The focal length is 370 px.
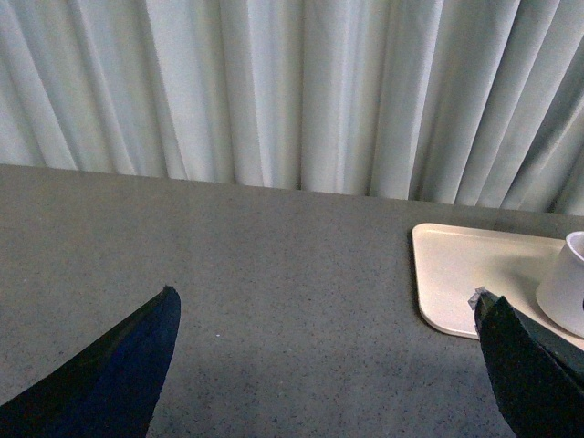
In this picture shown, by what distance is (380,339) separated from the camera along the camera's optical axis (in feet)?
1.287

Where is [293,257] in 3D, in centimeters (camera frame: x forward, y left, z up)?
(52.2, -0.2, -4.8)

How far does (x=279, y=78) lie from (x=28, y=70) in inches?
17.70

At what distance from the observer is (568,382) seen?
0.069 metres

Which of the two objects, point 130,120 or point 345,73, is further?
point 130,120

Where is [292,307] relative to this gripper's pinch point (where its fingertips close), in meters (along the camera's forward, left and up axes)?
(0.329, 0.008, -0.077)

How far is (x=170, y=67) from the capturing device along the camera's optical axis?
23.75 inches

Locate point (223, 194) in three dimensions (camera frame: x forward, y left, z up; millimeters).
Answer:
(704, 132, 57)

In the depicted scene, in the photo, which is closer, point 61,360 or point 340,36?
point 61,360

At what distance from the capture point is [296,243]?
0.556 meters

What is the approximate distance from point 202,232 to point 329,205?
23.6 cm

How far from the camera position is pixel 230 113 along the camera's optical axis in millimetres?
661

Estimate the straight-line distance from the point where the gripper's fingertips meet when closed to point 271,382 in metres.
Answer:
0.275

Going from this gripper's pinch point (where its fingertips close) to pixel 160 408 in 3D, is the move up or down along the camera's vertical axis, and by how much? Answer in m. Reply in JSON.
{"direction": "down", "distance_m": 0.140}

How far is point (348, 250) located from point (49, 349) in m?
0.384

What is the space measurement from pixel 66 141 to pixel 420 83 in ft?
2.266

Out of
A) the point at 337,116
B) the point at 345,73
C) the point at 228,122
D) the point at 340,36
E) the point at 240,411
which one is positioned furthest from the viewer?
the point at 228,122

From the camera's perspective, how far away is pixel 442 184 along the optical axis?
663 mm

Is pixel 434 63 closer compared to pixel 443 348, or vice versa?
pixel 443 348

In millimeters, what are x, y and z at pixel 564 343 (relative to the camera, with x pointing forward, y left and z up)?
(76, -58, -25)

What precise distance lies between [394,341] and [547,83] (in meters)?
0.445

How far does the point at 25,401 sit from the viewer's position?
0.061 metres

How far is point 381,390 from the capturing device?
33.9 cm

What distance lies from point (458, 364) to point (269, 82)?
51.0cm

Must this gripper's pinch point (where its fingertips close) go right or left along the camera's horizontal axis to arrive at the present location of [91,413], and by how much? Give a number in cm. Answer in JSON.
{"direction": "left", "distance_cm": 4.5}

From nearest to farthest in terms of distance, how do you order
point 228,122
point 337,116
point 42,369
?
1. point 42,369
2. point 337,116
3. point 228,122

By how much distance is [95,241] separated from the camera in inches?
21.43
